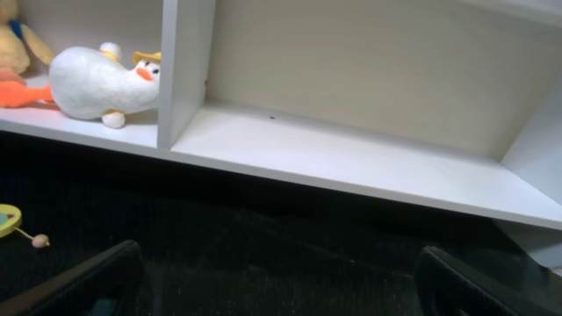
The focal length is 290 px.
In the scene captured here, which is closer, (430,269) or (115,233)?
(430,269)

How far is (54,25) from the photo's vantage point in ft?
1.284

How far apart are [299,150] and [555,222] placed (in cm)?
33.1

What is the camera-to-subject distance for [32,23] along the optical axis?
0.389 metres

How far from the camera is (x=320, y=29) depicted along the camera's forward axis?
16.38 inches

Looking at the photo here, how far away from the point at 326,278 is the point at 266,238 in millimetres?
83

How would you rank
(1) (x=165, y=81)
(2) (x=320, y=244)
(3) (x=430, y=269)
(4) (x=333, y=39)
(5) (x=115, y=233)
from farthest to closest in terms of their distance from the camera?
1. (4) (x=333, y=39)
2. (2) (x=320, y=244)
3. (5) (x=115, y=233)
4. (1) (x=165, y=81)
5. (3) (x=430, y=269)

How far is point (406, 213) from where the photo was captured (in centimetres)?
45.8

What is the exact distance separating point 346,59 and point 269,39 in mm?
120

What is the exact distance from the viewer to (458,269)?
2.94 inches

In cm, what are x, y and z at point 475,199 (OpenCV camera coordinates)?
(24.2, 4.8, 35.2)

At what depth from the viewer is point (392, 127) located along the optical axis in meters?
0.488

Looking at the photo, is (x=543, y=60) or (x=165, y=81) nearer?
(x=165, y=81)

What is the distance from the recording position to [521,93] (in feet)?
1.509

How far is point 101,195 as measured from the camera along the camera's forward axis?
359mm

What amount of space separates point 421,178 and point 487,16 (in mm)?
263

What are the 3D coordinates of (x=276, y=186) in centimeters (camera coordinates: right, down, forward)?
(-0.5, 4.0, 45.4)

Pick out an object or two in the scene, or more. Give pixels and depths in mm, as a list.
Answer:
- goose (97,83): 289 mm
